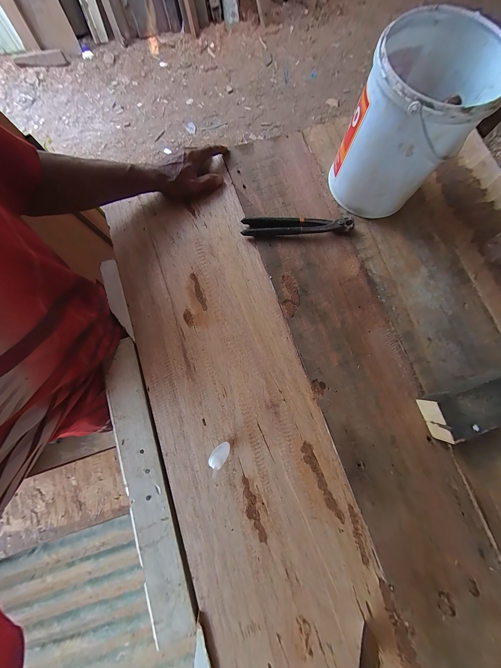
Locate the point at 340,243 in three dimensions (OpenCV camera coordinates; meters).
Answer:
(0.185, -0.186, 0.442)

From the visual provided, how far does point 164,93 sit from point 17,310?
239.1 cm

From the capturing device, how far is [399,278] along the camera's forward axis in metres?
0.43

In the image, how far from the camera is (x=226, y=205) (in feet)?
1.50

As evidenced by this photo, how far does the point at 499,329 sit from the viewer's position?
416 millimetres

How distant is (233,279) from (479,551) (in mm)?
608

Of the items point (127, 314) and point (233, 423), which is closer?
point (233, 423)

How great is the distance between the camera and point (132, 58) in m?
1.73

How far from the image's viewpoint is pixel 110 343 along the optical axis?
37.4 centimetres

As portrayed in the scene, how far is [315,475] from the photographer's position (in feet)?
1.18

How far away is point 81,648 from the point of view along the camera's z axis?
0.87m

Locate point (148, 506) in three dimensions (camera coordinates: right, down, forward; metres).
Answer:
(-0.166, 0.281, 0.351)

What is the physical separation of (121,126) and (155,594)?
2.39 metres

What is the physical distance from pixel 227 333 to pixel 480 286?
0.51 m

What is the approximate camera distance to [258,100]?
1.70 meters

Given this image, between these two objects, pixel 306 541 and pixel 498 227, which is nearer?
pixel 306 541

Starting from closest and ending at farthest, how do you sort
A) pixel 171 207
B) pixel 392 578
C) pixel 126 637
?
1. pixel 392 578
2. pixel 171 207
3. pixel 126 637

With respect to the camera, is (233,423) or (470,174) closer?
(233,423)

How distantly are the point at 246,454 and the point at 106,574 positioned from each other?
1162mm

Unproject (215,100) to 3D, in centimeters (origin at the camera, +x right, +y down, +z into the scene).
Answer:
(-27.3, -181.5, 167.6)

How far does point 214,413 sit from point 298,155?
1.878 feet

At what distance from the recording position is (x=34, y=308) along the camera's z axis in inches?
8.43

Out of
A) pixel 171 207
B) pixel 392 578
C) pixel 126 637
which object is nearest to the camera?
pixel 392 578
